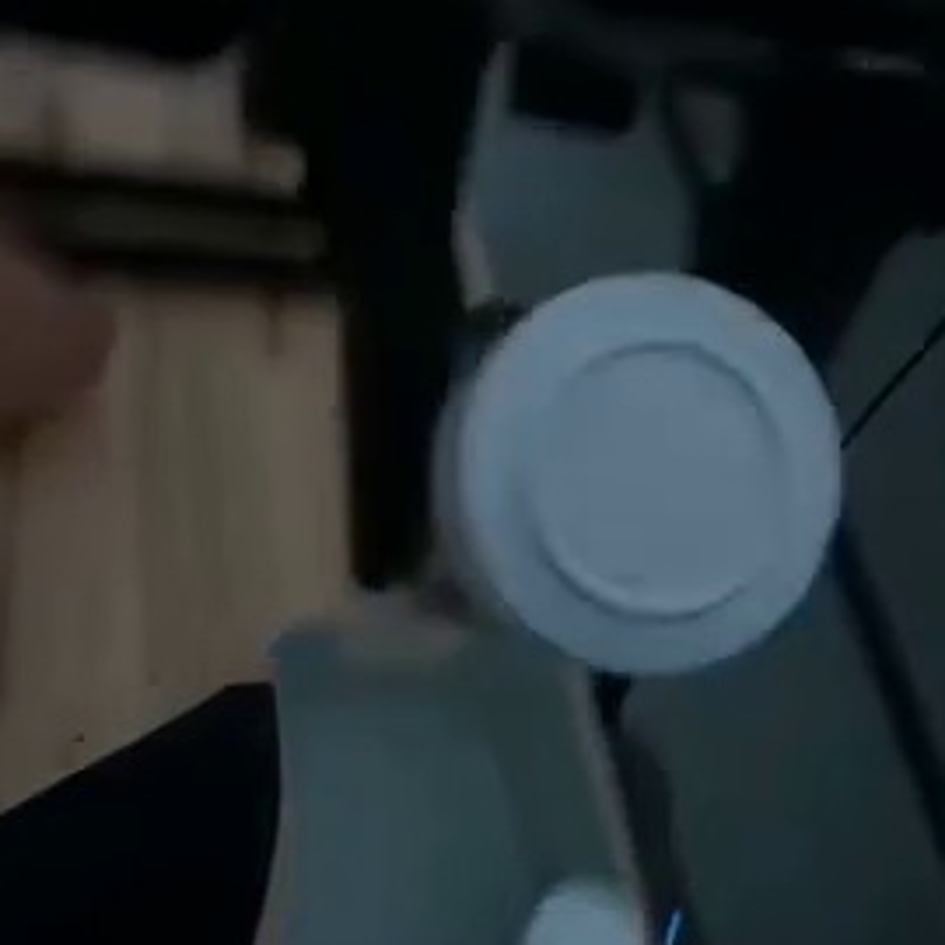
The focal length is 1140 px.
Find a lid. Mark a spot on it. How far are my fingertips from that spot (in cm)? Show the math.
Where the fingertips would meet: at (651, 732), depth ≈ 10.9 cm
Lid: at (645, 446), depth ≈ 13.7 cm
Forward = object depth − fingertip depth = 13.7 − 10.9 = 2.8 cm
Right of the fingertips ≈ 0.2 cm
Down from the fingertips ≈ -3.0 cm
Straight-line distance = √(forward² + right² + down²) = √(2.8² + 0.2² + (-3.0)²) = 4.1 cm
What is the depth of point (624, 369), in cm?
13.5
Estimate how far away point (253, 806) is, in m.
0.100
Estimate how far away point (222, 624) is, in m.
0.552
